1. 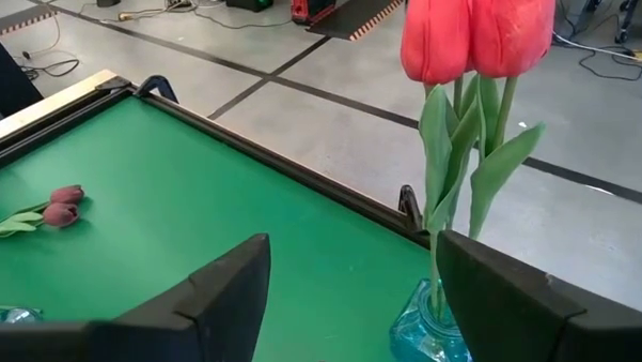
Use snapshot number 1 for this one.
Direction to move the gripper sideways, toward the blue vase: right.
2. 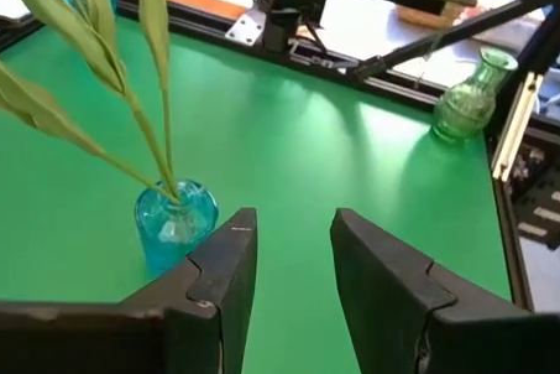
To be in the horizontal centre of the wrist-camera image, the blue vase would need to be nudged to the right.
